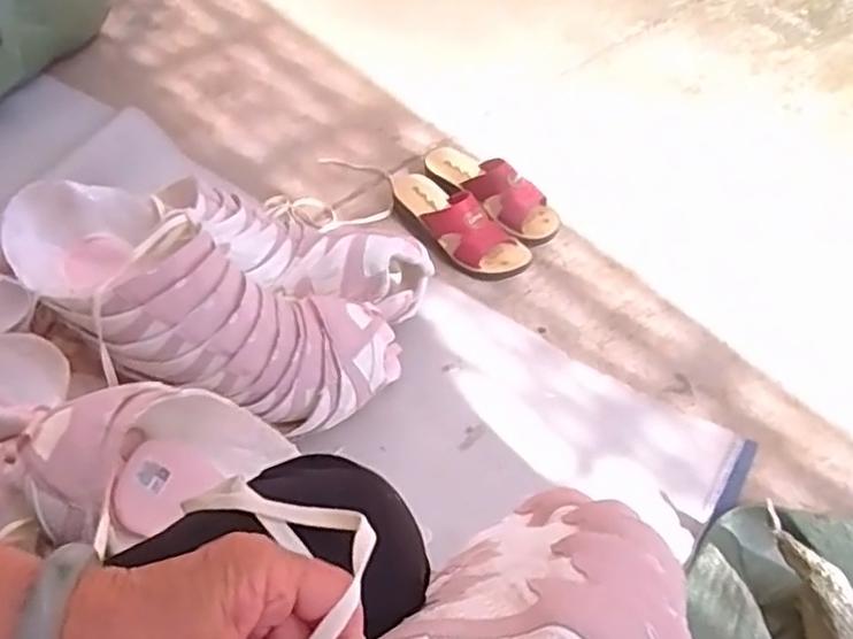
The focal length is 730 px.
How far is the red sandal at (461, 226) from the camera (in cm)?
103.8
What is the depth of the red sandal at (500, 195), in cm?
107.7
